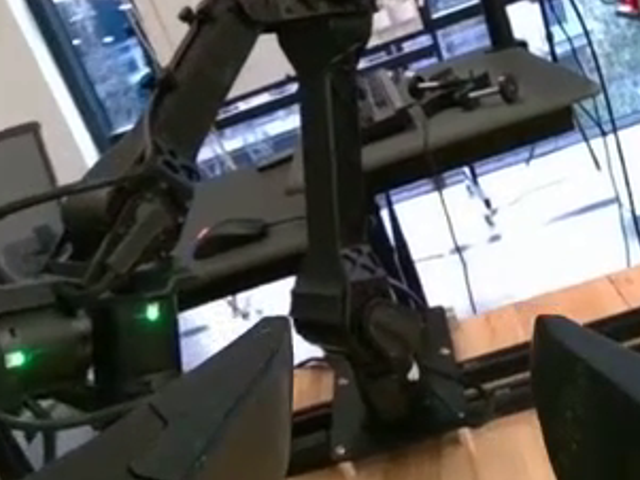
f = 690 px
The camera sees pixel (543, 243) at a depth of 277.9cm.
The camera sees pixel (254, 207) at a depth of 121.4cm.
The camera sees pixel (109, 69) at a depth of 353.2cm.
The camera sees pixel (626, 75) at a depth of 321.5cm.
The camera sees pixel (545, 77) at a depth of 102.9cm.
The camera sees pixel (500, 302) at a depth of 247.0cm.
